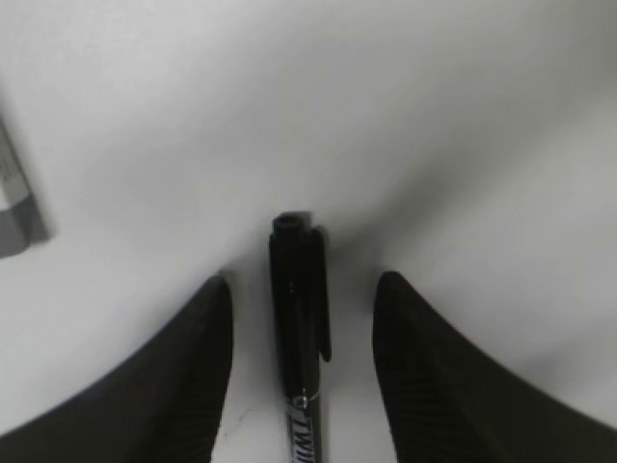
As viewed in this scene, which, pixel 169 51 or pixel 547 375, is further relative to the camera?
pixel 547 375

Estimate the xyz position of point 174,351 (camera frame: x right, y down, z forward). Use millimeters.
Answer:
(-24, 24, 84)

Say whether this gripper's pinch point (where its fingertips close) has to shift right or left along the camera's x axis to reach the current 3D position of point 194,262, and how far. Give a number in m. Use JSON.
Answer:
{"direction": "left", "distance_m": 0.028}

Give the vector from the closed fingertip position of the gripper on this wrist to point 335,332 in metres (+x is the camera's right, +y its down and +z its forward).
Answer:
(0.008, 0.006, 0.006)

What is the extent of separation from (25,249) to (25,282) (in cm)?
1.7

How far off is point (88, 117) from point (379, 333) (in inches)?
3.26

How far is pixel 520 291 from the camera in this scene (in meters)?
0.125

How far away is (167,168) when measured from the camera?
109mm

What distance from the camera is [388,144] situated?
0.356ft

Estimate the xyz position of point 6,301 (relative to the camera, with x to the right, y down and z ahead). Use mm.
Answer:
(-77, 22, 121)

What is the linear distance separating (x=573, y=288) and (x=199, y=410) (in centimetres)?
9.8

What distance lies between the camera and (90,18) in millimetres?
97

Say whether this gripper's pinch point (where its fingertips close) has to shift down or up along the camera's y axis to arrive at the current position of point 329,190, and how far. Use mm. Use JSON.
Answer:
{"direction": "up", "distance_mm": 31}

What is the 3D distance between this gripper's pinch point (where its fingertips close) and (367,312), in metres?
0.017

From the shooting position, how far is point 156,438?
0.204ft

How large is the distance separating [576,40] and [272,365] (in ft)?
0.354

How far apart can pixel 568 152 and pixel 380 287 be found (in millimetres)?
54

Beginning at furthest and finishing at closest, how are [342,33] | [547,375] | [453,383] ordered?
[547,375] > [342,33] > [453,383]

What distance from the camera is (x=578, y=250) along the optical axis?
121mm

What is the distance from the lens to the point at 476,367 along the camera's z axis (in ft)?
0.258

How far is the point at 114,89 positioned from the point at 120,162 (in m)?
0.016

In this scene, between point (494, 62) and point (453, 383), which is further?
point (494, 62)

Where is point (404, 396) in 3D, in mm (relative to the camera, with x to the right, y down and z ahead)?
(19, 37, 96)

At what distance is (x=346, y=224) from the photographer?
4.56 inches

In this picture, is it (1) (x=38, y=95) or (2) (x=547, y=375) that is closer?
(1) (x=38, y=95)

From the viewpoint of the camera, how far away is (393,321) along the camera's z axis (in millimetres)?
101

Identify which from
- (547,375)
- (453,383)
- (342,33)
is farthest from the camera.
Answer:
(547,375)
